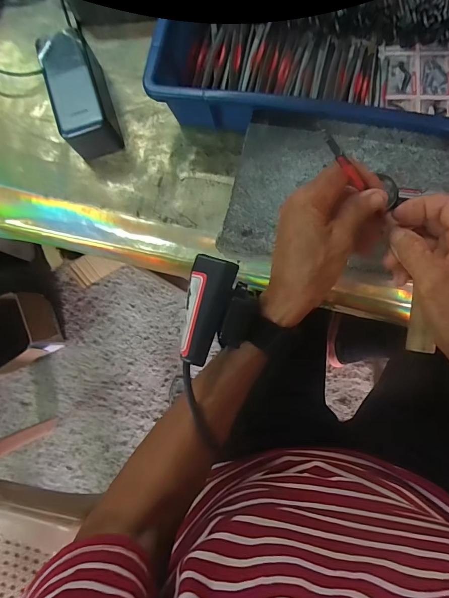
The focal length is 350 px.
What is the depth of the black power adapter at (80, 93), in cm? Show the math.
Opposite edges: (59, 31), (98, 158)
Actual size ≈ 15.5 cm
Size in pixels = √((98 − 59)² + (158 − 31)²) = 133 px
Distance from the camera = focal length × actual size ÷ size in pixels = 350 × 15.5 ÷ 133 = 40.8 cm
